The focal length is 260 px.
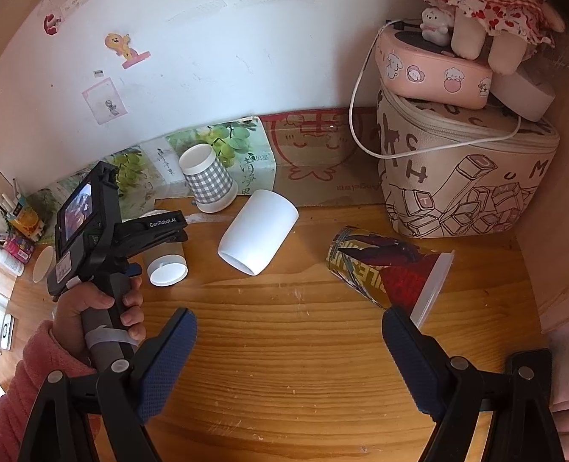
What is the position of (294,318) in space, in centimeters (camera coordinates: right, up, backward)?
(1.0, -9.4, -27.0)

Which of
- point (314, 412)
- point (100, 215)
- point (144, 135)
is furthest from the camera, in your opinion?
point (144, 135)

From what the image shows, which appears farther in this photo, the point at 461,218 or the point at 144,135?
the point at 144,135

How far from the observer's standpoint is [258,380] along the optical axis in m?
0.238

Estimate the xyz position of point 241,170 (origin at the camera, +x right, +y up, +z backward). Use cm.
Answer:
(-7.0, 9.8, -41.3)

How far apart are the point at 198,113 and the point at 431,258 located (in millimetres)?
336

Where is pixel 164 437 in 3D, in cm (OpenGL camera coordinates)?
(-14.2, -23.8, -20.8)

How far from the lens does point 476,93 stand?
158 mm

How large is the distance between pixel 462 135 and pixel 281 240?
0.216m

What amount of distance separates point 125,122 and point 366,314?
434 millimetres

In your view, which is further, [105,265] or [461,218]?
[461,218]

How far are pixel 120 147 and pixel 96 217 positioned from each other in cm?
27.1

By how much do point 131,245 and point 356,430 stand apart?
270 millimetres

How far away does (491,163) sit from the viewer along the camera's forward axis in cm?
17.6

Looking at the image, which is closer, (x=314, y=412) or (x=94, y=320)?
(x=94, y=320)

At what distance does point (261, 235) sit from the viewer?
282mm

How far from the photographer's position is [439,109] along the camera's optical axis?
17.6 centimetres

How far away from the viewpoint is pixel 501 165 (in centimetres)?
17.3

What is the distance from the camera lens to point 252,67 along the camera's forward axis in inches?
10.71

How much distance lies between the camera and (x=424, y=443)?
16.2cm

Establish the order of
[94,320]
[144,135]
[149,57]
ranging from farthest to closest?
[144,135] → [149,57] → [94,320]

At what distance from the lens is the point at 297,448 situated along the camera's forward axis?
0.189m

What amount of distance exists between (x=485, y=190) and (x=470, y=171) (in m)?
0.041
